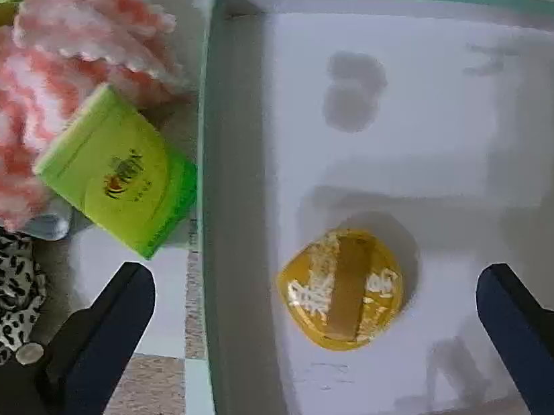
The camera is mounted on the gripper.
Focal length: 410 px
Q: Judging by the image, how wide do you think the round yellow packet at (305, 283) is?
A: Maybe 4.9 cm.
